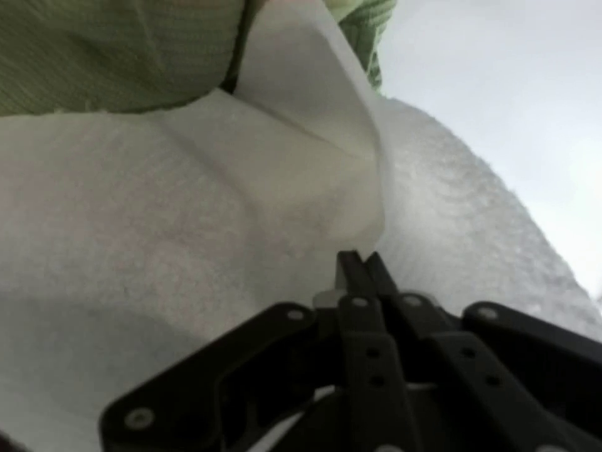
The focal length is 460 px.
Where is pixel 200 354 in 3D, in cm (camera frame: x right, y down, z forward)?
(-2.3, 2.9, 10.3)

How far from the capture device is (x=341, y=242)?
181 mm

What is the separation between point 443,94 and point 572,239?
24.8cm

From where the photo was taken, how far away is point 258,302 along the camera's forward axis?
17.4 cm

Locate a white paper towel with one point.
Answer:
[142, 250]

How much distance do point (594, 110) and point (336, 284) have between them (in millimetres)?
250

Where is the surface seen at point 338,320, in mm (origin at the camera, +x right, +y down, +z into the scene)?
(10, 25, 121)

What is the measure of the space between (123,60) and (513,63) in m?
0.21

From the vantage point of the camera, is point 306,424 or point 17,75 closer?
point 306,424

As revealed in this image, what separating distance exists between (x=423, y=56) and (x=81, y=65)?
16.7 cm

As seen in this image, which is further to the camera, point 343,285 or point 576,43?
point 576,43

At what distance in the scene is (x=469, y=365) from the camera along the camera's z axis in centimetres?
9.5

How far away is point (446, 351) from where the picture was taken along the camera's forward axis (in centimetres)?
9.9

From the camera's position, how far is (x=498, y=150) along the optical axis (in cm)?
31.6

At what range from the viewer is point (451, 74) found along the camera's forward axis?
26.0 centimetres

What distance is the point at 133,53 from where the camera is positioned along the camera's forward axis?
177mm

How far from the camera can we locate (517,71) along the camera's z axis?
0.27 meters

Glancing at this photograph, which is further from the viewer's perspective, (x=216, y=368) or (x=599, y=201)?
(x=599, y=201)
